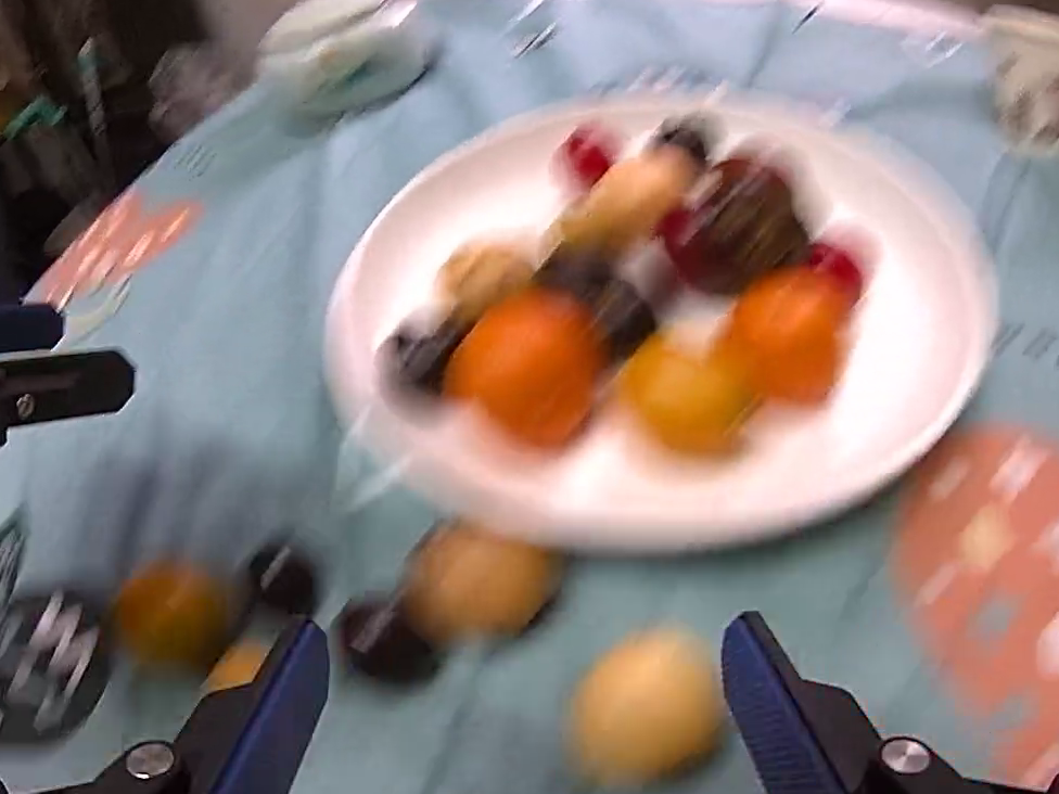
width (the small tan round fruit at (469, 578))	4cm
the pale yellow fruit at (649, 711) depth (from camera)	15cm
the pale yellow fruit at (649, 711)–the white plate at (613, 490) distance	8cm
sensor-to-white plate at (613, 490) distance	21cm
